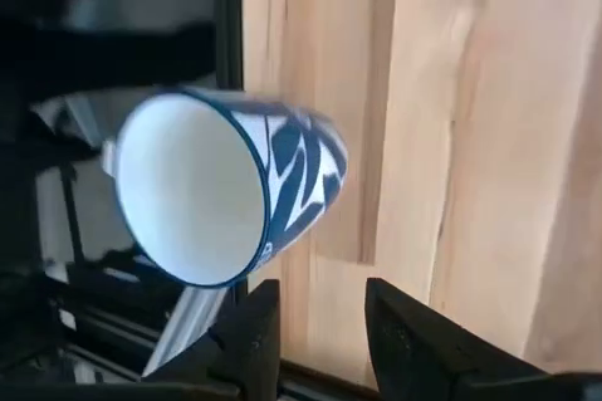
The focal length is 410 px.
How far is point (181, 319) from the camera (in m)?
0.260
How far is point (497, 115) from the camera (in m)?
0.197
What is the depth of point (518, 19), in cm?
18.3
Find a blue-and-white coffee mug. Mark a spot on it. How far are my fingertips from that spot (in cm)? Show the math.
Where the fingertips would meet: at (323, 295), depth ~ 10.9 cm
Blue-and-white coffee mug: at (224, 161), depth ~ 15.4 cm
Forward = object depth - fingertip depth = 15.4 - 10.9 = 4.5 cm
Right of the fingertips ~ -3.3 cm
Down from the fingertips ~ -4.3 cm
Distance = sqrt(forward**2 + right**2 + down**2) = sqrt(4.5**2 + (-3.3)**2 + (-4.3)**2) = 7.0 cm
